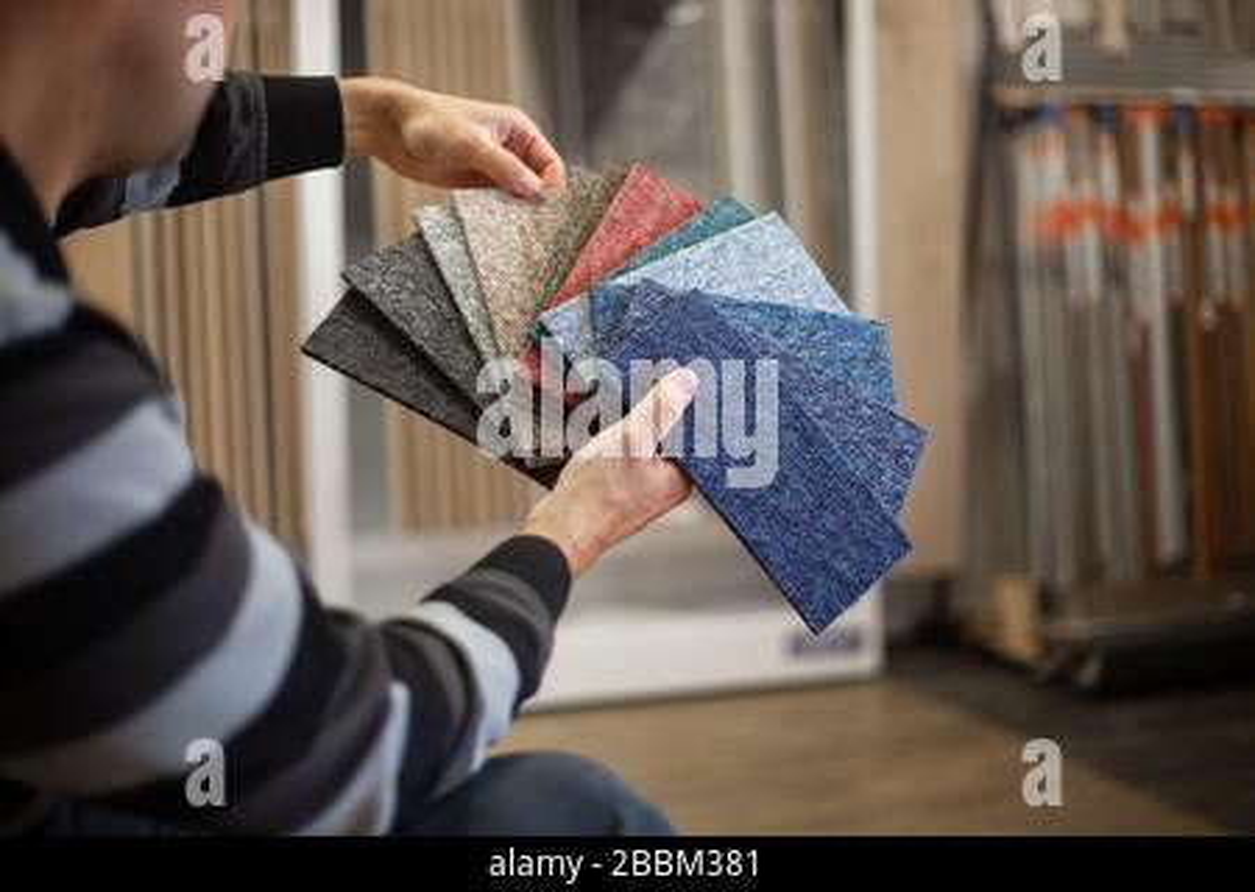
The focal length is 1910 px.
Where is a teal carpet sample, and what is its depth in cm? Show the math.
Position in the image: (673, 241)
Opposite edges: (534, 335), (737, 202)
Apparent span = √((737 - 534)² + (335 - 202)²) = 243 px
Physical span ≈ 14.2 cm
Distance = focal length · physical span / apparent span = 1910 · 14.2 / 243 = 111.6 cm
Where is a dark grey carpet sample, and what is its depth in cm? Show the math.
Position in the image: (397, 372)
Opposite edges: (327, 319), (553, 483)
Apparent span = √((553 - 327)² + (483 - 319)²) = 279 px
Physical span ≈ 17.2 cm
Distance = focal length · physical span / apparent span = 1910 · 17.2 / 279 = 117.7 cm
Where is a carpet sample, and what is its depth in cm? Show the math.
Position in the image: (804, 486)
Opposite edges: (667, 313), (860, 595)
Apparent span = √((860 - 667)² + (595 - 313)²) = 342 px
Physical span ≈ 19.9 cm
Distance = focal length · physical span / apparent span = 1910 · 19.9 / 342 = 111.1 cm
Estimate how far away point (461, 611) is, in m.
0.982
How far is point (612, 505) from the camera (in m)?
1.053
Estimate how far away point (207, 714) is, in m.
0.864
